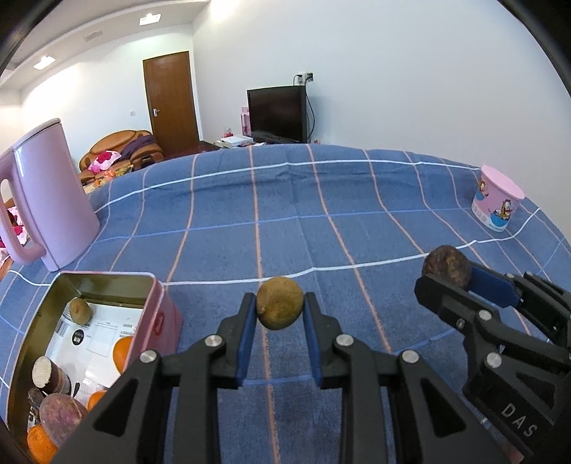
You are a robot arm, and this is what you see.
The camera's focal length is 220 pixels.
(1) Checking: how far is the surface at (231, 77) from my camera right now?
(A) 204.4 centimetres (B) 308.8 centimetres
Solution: A
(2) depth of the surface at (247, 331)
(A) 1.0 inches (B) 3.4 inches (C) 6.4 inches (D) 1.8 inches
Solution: B
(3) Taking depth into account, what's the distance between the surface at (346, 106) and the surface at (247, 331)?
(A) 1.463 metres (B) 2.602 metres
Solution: A
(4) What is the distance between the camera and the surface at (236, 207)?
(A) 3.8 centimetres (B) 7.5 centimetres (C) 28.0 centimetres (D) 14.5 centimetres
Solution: C
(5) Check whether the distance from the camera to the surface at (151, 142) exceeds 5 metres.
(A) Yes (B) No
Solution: B
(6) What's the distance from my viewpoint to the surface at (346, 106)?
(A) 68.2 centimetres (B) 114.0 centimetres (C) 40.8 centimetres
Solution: B
